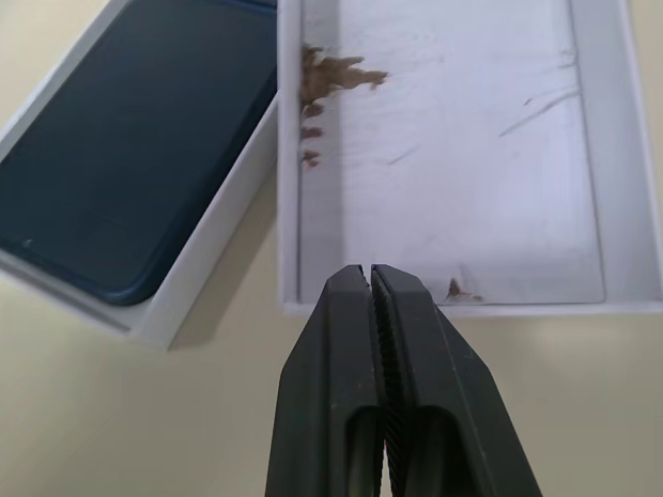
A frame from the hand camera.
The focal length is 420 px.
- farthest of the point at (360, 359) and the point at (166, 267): The point at (166, 267)
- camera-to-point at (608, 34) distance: 14 cm
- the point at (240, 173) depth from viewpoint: 15 cm
